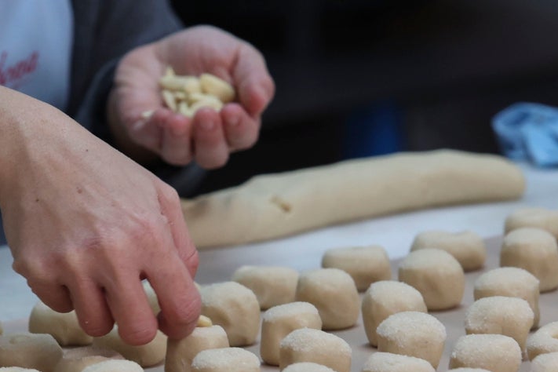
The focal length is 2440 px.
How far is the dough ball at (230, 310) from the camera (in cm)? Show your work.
Opposite edges: (231, 281), (231, 346)
Real span ≈ 3.7 cm
Span in the image = 346 − 281 = 65 px
Depth = focal length × real span ÷ span in the image = 2440 × 3.7 ÷ 65 = 138.9 cm
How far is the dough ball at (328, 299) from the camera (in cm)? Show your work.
Opposite edges: (296, 299), (360, 299)
Real span ≈ 3.8 cm
Span in the image = 360 − 296 = 64 px
Depth = focal length × real span ÷ span in the image = 2440 × 3.8 ÷ 64 = 144.9 cm
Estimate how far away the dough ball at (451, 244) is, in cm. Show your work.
Opposite edges: (415, 236), (485, 263)
Real span ≈ 4.8 cm
Span in the image = √((485 − 415)² + (263 − 236)²) = 75 px
Depth = focal length × real span ÷ span in the image = 2440 × 4.8 ÷ 75 = 156.2 cm
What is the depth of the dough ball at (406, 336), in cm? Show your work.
Opposite edges: (377, 327), (444, 349)
Real span ≈ 3.8 cm
Span in the image = √((444 − 377)² + (349 − 327)²) = 71 px
Depth = focal length × real span ÷ span in the image = 2440 × 3.8 ÷ 71 = 130.6 cm
